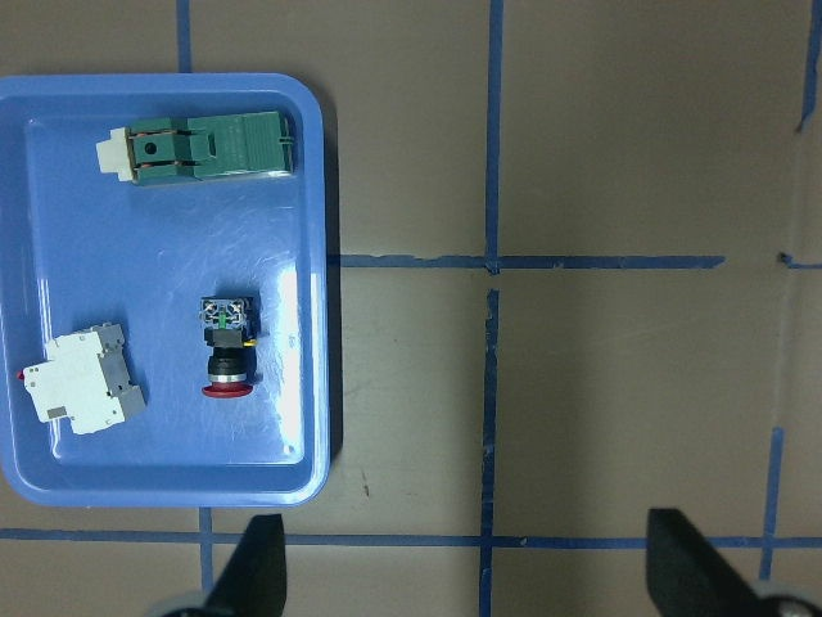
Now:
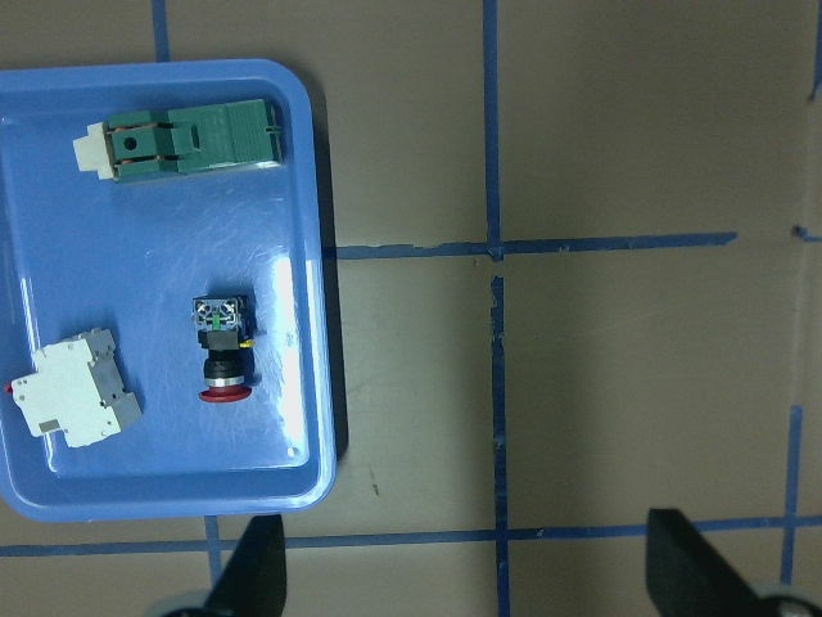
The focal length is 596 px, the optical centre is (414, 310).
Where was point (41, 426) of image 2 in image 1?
[49, 412]
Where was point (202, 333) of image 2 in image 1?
[208, 331]
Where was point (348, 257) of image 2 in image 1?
[351, 265]
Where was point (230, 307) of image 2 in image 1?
[236, 308]
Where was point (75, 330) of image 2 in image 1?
[87, 323]
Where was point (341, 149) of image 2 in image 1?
[349, 162]
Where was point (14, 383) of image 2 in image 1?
[26, 370]
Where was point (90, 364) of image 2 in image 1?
[100, 355]
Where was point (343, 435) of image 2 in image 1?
[338, 435]
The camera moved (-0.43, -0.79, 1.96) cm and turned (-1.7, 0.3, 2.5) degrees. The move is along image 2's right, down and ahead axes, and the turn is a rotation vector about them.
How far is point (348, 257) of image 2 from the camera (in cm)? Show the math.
In image 1: (351, 265)
Lens distortion: small
With the camera's turn undone = (351, 265) rotated by (1.7, -0.3, -2.5) degrees = (345, 250)
Parallax in y = 250 - 257 = -7 px, too small to triangulate
Depth by eye ≈ 45.8 cm
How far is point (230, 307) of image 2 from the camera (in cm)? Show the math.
In image 1: (236, 308)
Lens distortion: small
With the camera's turn undone = (236, 308) rotated by (1.7, -0.3, -2.5) degrees = (232, 298)
Parallax in y = 298 - 307 = -9 px, too small to triangulate
Depth by eye ≈ 43.7 cm
